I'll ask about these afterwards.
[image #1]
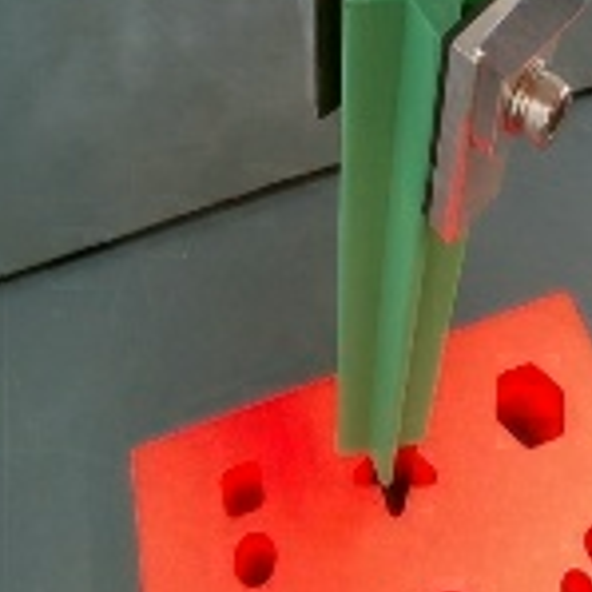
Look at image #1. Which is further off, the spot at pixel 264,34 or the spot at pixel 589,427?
the spot at pixel 264,34

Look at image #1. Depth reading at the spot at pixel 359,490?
28.2 cm

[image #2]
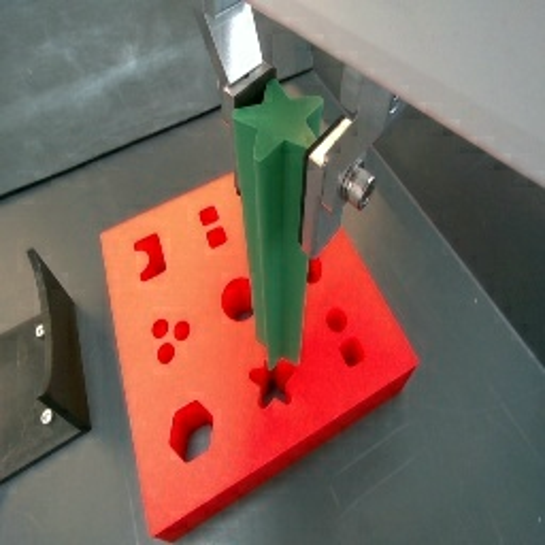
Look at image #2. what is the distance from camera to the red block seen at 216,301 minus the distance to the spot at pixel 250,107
17.6 cm

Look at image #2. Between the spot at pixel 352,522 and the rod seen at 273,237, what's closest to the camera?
the rod seen at 273,237

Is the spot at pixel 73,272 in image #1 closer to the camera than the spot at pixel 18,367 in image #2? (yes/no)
no

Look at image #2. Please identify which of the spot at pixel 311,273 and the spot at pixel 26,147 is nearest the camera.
the spot at pixel 311,273

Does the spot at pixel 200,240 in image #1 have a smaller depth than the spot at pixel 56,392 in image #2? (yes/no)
no

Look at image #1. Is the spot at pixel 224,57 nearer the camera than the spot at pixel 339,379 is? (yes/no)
no

